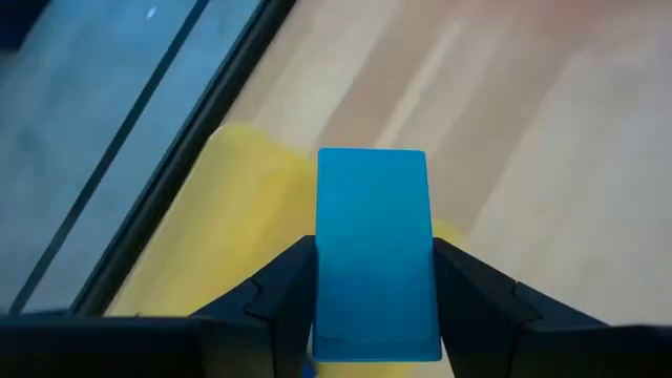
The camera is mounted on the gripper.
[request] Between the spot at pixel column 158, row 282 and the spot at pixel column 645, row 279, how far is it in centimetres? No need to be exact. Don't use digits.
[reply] Thirty-three centimetres
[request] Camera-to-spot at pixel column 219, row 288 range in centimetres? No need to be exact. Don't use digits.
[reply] Twenty-nine centimetres
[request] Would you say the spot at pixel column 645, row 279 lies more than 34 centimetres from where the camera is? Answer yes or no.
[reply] No
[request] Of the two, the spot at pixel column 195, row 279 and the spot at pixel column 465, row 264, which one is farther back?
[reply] The spot at pixel column 195, row 279
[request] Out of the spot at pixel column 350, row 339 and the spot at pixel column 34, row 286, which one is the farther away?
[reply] The spot at pixel column 34, row 286
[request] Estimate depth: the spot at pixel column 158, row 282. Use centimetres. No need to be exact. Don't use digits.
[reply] Twenty-five centimetres
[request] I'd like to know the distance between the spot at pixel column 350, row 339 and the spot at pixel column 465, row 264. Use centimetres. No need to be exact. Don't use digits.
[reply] Four centimetres
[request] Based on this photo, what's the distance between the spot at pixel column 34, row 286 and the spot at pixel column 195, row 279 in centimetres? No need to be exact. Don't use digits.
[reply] One hundred seventy-eight centimetres
